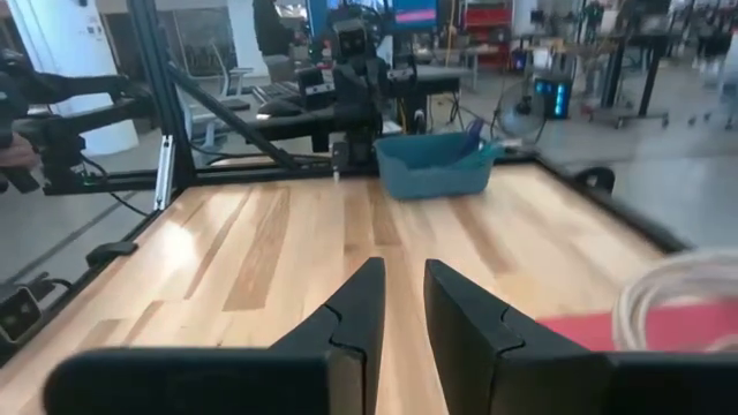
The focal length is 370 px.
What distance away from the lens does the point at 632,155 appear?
362.5 centimetres

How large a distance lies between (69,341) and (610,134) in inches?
201.69

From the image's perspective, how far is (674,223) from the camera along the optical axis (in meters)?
2.42

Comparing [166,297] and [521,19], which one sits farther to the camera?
[521,19]

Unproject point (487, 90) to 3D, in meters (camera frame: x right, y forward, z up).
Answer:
(1.656, 5.291, 1.715)

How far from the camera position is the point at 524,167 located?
0.77 meters

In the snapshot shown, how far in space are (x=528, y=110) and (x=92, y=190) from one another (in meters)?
4.55

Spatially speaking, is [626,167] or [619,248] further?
[626,167]

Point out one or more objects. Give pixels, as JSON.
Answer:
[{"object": "teal bin", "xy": [432, 168]}]

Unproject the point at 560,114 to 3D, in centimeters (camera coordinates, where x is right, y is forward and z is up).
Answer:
(254.3, 496.6, 129.1)

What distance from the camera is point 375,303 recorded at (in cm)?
7.6

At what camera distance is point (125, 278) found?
1.531 ft

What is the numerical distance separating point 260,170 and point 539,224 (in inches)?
21.76

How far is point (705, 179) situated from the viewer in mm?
3022

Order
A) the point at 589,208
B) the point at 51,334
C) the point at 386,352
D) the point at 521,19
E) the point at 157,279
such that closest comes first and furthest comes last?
the point at 386,352 → the point at 51,334 → the point at 157,279 → the point at 589,208 → the point at 521,19

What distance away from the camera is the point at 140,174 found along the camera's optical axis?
0.77 meters

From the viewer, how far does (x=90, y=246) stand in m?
0.59

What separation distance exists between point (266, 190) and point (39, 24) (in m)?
3.86
